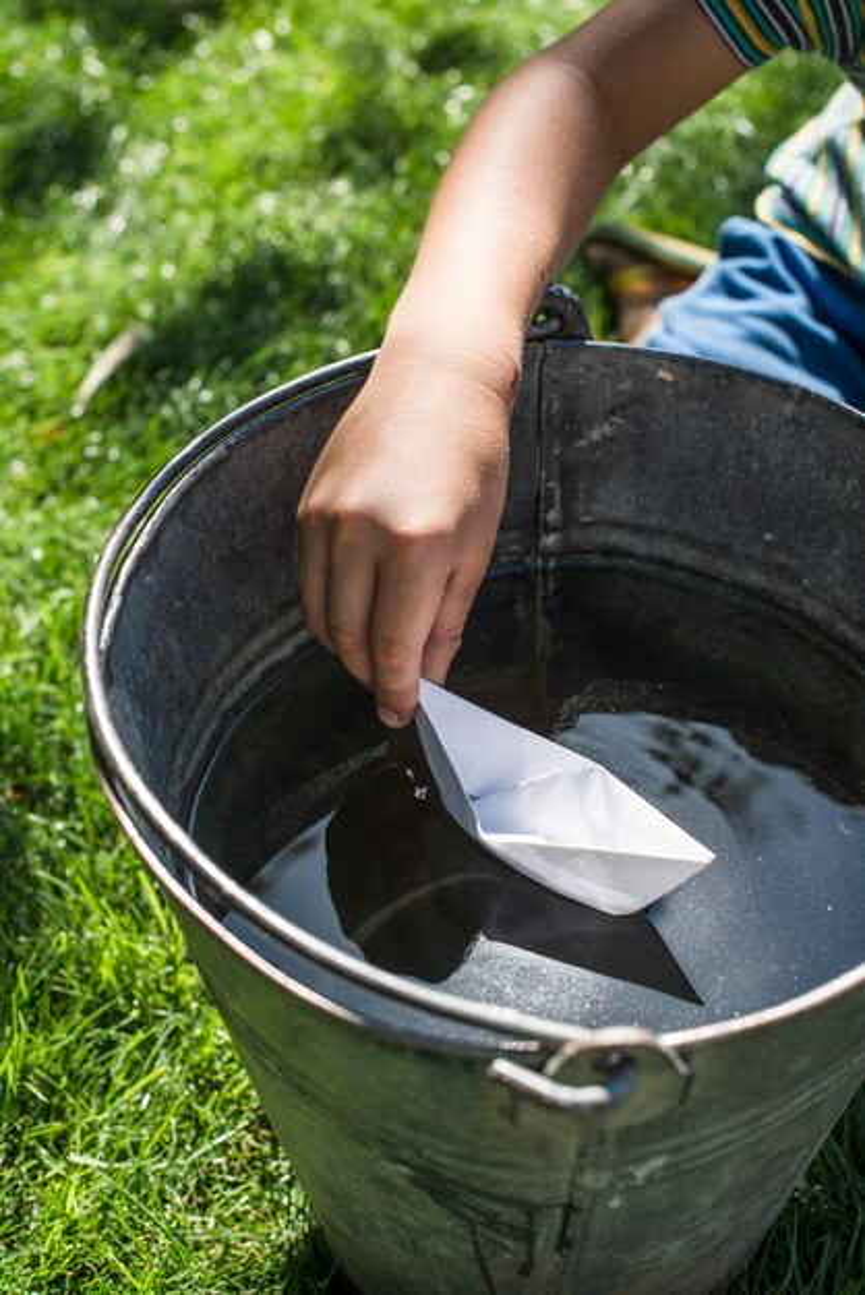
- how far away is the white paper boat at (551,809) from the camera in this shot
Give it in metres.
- Approximately 0.768 m
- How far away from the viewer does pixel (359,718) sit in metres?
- Approximately 0.862 m
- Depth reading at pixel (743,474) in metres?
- Approximately 0.866 m
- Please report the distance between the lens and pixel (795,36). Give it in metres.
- Approximately 0.905 m
